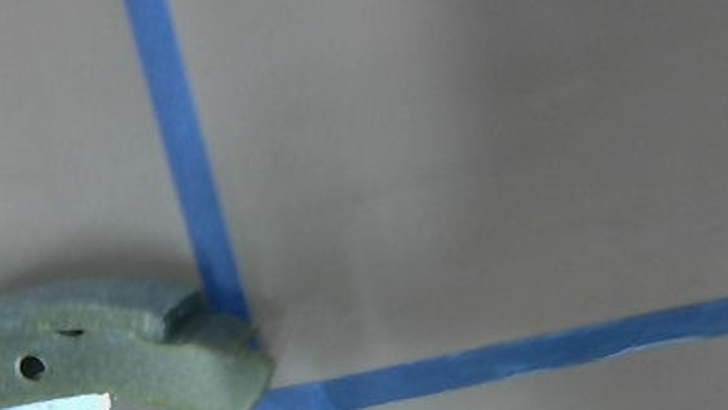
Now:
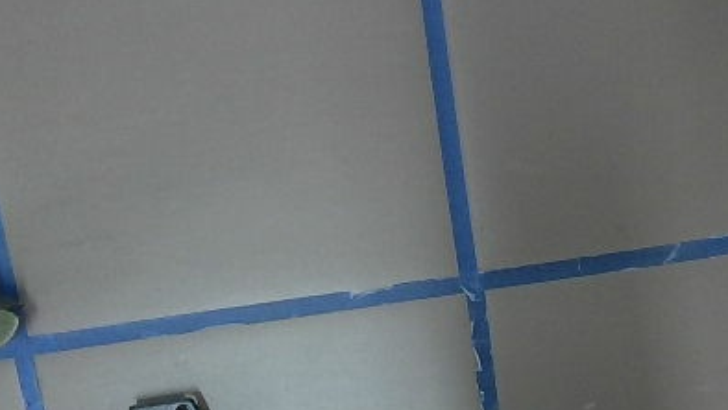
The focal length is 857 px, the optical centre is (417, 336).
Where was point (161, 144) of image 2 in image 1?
out of view
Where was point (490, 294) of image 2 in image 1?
out of view
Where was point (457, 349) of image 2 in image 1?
out of view
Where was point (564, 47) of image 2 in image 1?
out of view
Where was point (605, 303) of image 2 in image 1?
out of view
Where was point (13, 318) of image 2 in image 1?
[259, 365]
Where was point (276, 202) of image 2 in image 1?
out of view
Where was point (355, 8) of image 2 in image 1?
out of view
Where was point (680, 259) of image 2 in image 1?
out of view
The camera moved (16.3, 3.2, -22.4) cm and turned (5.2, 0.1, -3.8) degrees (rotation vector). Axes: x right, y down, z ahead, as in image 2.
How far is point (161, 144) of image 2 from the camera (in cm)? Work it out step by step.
Same point in image 1: out of view, so can't triangulate
Depth by eye ≈ 43.4 cm
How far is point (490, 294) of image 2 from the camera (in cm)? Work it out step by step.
Same point in image 1: out of view, so can't triangulate
Depth by eye ≈ 44.2 cm
